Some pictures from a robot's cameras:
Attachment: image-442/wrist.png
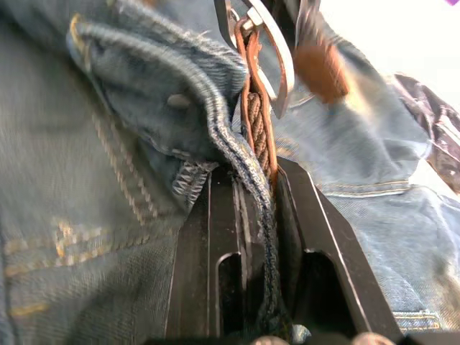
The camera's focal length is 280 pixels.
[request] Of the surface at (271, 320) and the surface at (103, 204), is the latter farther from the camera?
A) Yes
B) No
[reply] A)
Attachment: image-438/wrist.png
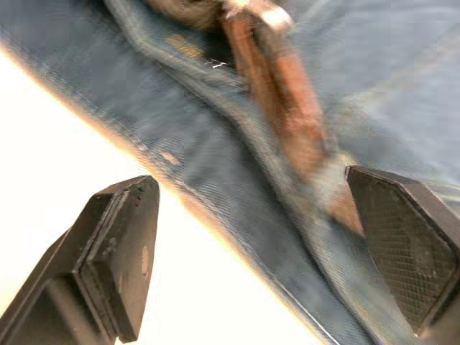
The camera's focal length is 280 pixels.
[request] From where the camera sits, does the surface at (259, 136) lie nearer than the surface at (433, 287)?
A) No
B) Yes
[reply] A)
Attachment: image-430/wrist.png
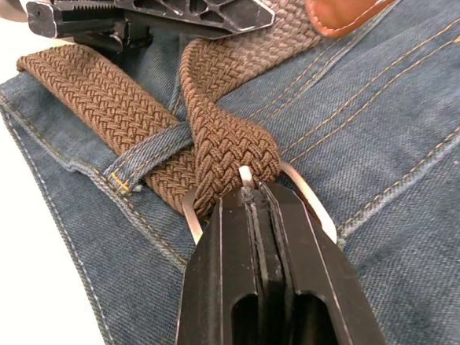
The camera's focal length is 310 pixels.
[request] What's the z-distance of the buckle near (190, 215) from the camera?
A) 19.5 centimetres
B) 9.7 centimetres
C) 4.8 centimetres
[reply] B)
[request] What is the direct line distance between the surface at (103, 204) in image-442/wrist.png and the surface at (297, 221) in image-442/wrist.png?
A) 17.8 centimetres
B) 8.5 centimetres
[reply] B)
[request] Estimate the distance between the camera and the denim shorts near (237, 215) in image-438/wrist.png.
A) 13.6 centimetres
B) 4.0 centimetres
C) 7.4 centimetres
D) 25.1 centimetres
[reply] A)
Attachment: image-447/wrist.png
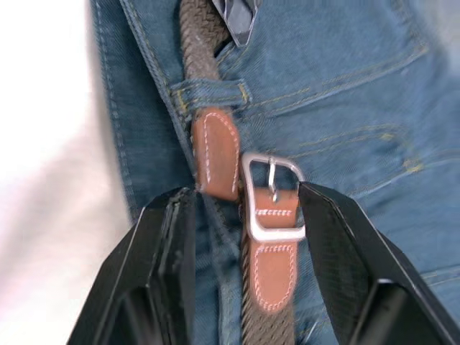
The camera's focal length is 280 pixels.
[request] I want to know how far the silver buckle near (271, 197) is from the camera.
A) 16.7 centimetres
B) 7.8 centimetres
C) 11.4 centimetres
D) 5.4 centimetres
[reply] C)
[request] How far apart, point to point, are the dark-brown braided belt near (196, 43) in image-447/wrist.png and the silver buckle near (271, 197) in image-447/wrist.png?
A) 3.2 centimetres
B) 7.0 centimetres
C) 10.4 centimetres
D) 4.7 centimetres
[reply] B)
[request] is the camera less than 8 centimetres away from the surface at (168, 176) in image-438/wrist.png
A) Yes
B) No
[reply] B)
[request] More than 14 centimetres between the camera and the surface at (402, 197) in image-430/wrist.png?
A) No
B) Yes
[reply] A)
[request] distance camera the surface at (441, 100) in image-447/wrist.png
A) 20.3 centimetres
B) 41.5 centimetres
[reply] A)
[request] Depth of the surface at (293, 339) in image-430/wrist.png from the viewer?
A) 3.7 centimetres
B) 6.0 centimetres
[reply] B)
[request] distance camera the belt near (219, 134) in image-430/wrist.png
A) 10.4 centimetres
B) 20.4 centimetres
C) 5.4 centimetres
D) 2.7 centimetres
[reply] A)
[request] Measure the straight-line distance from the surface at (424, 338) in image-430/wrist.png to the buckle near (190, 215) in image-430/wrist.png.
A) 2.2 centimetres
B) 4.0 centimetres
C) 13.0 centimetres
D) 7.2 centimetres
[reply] D)
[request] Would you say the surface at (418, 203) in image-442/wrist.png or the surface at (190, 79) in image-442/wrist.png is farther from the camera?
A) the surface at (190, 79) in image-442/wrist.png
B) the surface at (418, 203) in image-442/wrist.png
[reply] B)
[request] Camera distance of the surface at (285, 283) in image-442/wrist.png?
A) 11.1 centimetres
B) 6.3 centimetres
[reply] B)
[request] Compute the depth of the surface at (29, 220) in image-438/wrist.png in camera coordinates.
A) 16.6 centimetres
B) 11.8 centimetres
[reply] B)
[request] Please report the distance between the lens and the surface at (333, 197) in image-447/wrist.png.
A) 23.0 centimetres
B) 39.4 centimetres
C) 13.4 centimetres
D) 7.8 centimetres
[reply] D)
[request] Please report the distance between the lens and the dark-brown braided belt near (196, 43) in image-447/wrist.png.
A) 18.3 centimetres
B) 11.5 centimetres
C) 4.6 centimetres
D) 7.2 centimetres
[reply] B)
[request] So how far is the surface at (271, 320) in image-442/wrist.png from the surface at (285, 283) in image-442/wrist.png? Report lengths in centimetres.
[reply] 0.9 centimetres
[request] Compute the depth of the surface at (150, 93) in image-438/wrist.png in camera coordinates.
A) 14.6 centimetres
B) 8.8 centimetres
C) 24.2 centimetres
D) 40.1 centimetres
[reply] A)
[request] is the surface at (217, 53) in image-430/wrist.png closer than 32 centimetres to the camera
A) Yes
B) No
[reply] A)
